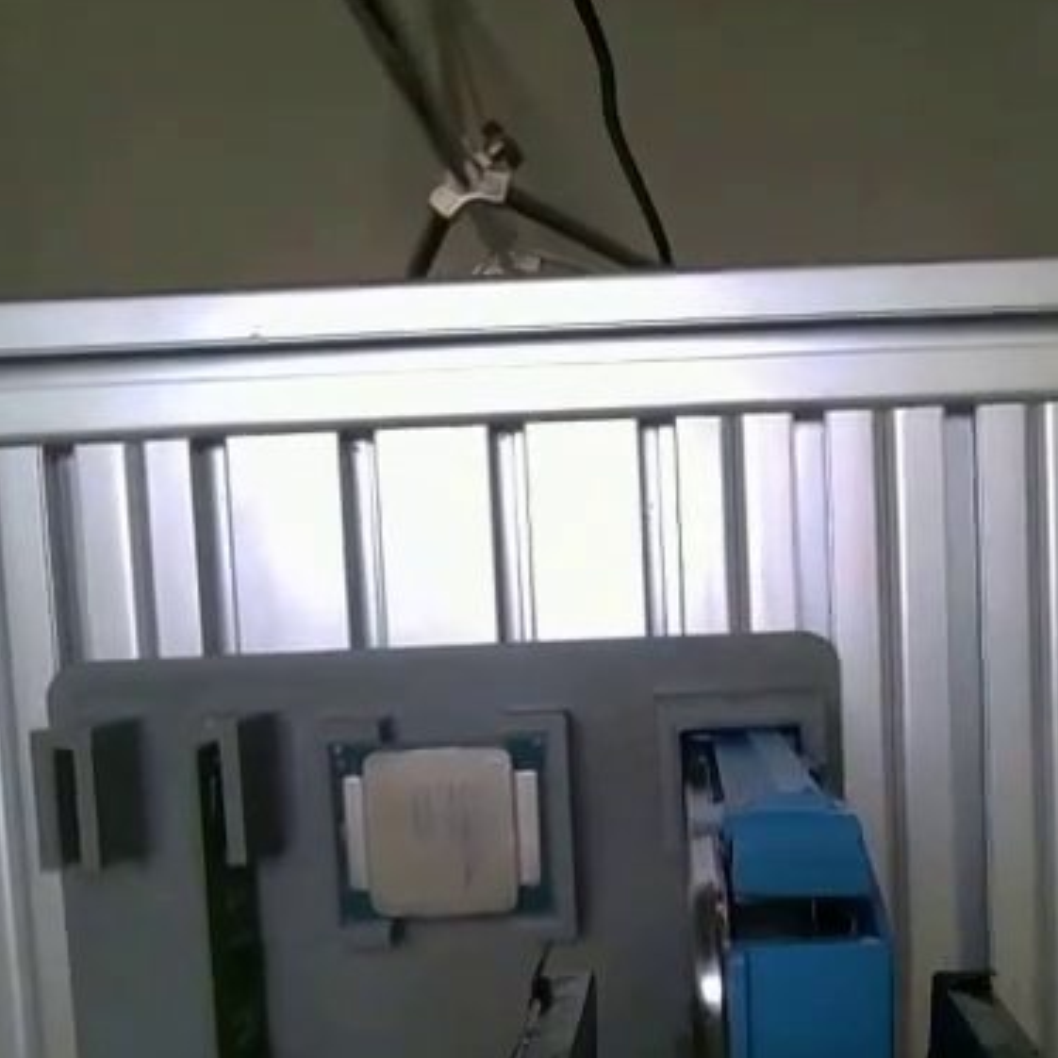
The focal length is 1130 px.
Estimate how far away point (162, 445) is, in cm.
29.0
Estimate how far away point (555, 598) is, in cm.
29.3
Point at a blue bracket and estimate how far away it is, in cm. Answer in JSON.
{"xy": [810, 954], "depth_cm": 14.2}
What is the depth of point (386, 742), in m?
0.279
